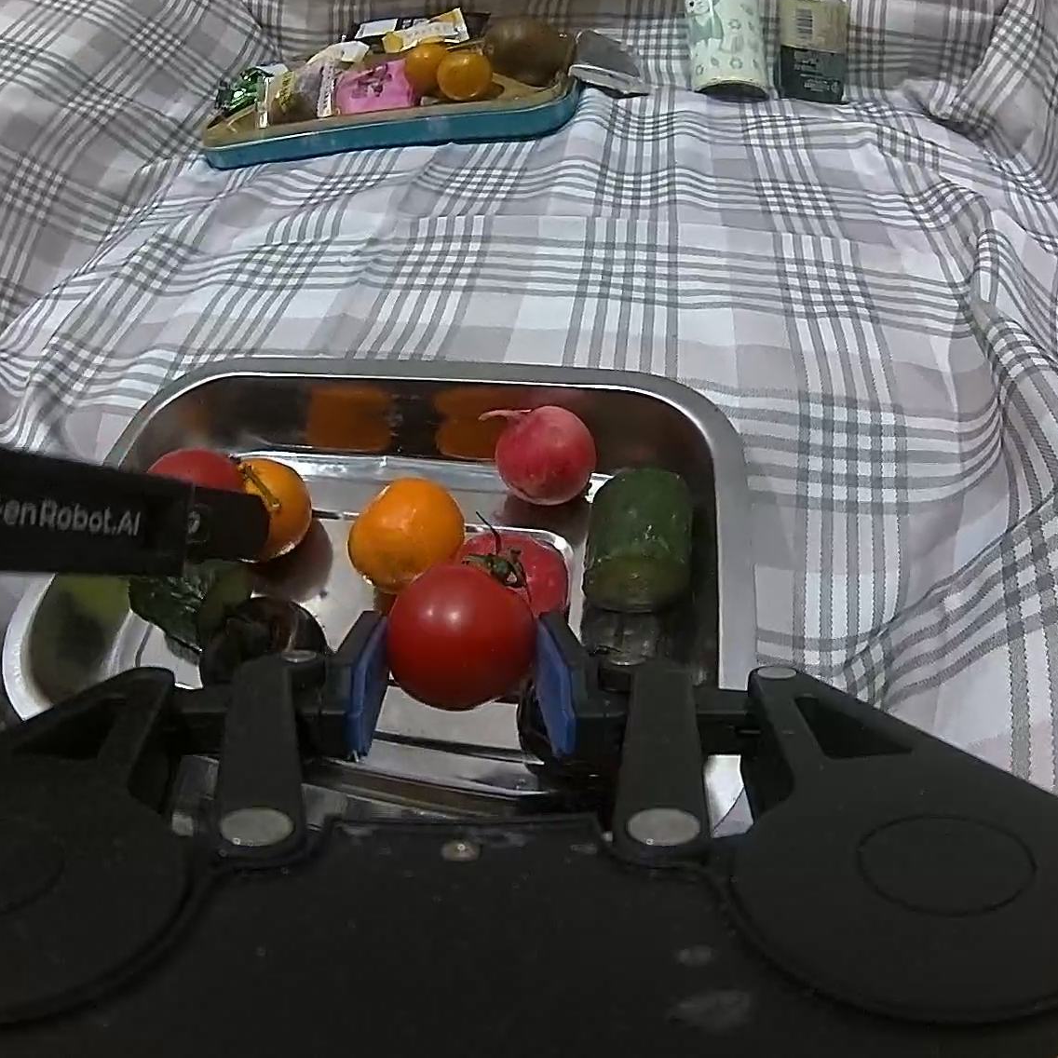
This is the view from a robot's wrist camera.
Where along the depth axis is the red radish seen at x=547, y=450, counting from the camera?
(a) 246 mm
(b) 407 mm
a
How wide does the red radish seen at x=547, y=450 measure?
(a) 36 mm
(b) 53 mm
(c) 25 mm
a
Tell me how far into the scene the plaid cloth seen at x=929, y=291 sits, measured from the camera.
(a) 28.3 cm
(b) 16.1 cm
a
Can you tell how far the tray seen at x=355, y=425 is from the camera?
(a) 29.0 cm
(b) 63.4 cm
a
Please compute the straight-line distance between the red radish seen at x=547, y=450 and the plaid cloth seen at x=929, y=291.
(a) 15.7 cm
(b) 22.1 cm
b
